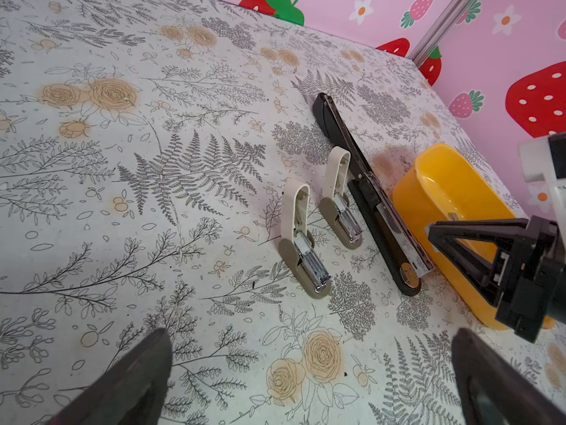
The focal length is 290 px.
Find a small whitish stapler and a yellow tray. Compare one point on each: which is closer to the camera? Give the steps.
Small whitish stapler: at (298, 253), depth ≈ 27.9 cm
Yellow tray: at (443, 186), depth ≈ 50.2 cm
Depths: 27.9 < 50.2
Closer to the camera: small whitish stapler
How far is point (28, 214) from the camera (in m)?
0.211
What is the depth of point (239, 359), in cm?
22.6
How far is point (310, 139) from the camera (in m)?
0.415
